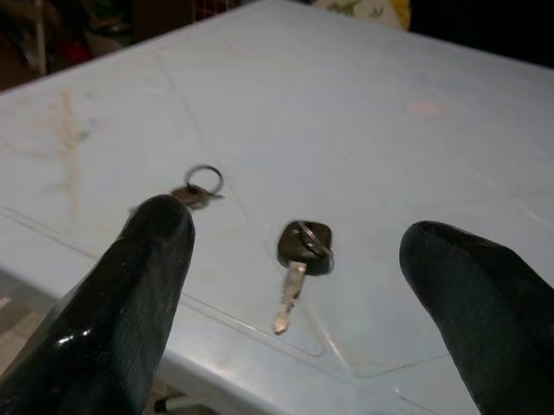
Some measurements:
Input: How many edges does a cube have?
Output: A cube has twelve edges.
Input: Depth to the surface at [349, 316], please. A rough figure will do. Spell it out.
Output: twenty centimetres
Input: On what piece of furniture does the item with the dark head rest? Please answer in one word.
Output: Table
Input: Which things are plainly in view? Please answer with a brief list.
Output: Two gripper fingers, keys, metal rings, white table
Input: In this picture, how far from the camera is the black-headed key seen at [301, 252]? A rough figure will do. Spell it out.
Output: twenty-two centimetres
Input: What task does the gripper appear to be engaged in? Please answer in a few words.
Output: Reaching to pick up a key
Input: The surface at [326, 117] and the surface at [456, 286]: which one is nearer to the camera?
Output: the surface at [456, 286]
